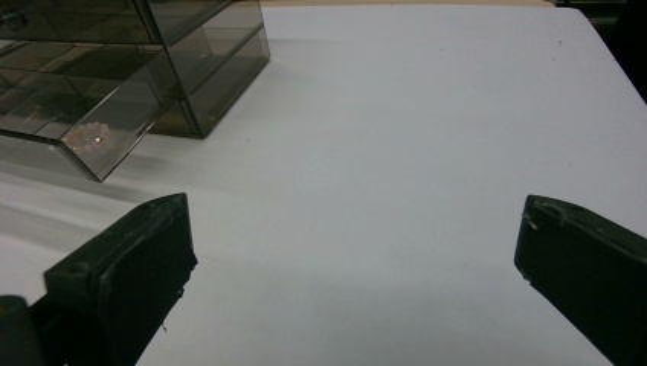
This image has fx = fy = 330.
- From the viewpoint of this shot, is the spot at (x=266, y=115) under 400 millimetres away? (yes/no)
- yes
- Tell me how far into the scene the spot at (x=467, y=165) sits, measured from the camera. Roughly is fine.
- 202 millimetres
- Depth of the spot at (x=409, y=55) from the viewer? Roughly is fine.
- 308 millimetres
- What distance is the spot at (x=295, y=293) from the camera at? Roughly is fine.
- 153 millimetres
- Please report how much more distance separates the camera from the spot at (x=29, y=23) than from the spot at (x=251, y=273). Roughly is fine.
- 46 millimetres
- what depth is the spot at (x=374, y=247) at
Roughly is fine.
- 167 millimetres
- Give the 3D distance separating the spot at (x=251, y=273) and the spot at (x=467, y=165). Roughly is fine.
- 141 millimetres
